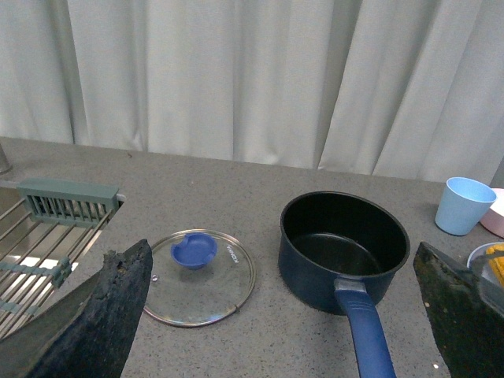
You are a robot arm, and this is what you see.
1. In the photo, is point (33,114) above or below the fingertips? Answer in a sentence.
In the photo, point (33,114) is above the fingertips.
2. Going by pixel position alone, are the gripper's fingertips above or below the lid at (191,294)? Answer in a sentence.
In the 2D image, the gripper's fingertips are above the lid at (191,294).
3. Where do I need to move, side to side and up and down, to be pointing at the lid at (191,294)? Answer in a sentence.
Lining the jaws up with the lid at (191,294) requires a translation of 3.5 in left and 10.1 in down.
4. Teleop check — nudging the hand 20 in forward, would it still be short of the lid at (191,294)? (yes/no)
no
